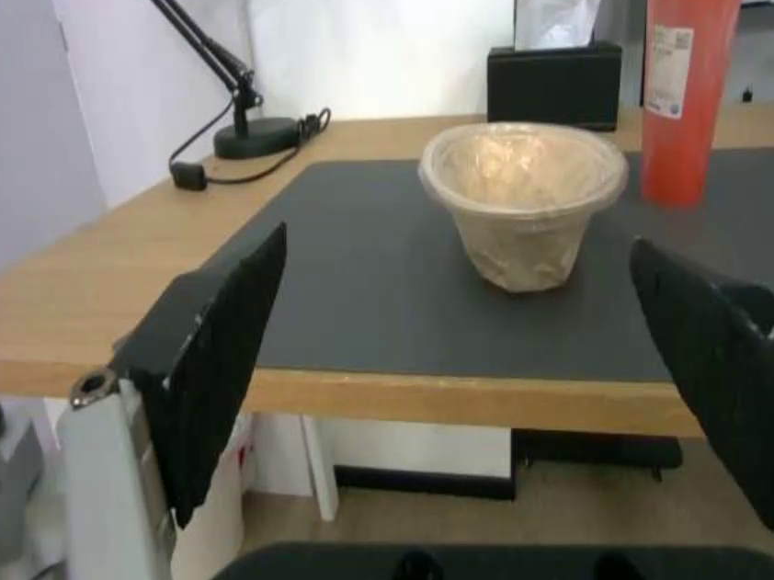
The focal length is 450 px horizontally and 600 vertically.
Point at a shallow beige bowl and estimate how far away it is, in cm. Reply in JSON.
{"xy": [522, 187], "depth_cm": 39.5}
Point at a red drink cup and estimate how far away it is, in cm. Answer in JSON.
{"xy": [695, 59], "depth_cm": 37.6}
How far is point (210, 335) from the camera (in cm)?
8.9
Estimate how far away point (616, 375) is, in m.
0.25
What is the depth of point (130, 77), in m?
0.91
